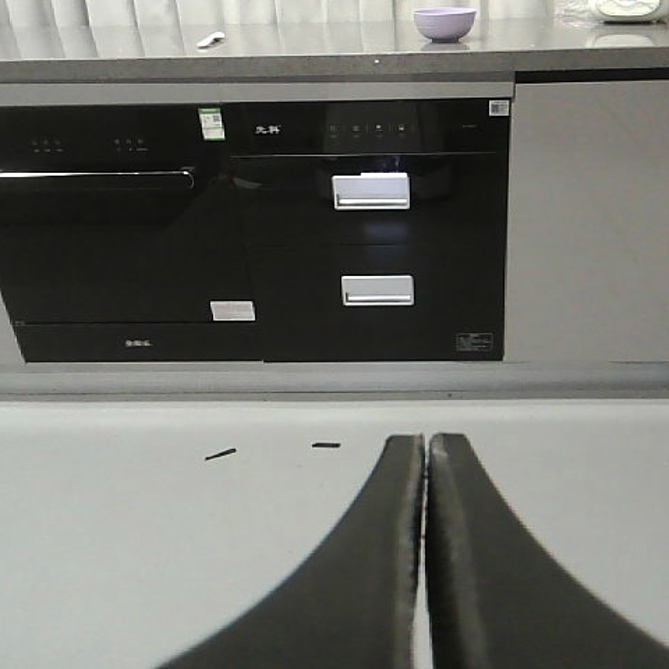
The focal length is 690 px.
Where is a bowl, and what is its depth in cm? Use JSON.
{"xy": [443, 24], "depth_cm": 140.4}
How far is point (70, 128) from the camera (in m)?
1.441
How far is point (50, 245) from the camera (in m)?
1.565
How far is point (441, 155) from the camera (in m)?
1.443
